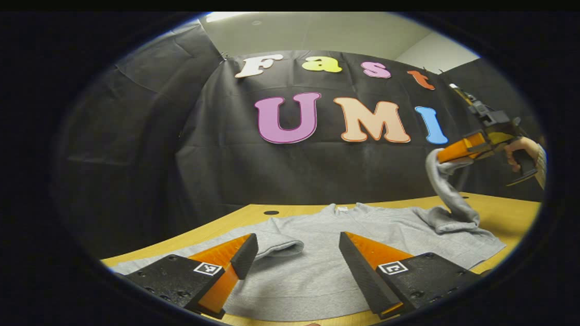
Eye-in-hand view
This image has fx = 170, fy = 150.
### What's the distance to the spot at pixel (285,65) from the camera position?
76.4cm

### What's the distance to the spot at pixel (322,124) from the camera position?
70.0cm

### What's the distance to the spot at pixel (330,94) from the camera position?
71.9cm

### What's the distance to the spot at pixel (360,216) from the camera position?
38.5cm

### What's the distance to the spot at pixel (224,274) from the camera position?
6.8cm

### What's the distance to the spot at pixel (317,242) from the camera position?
25.7cm

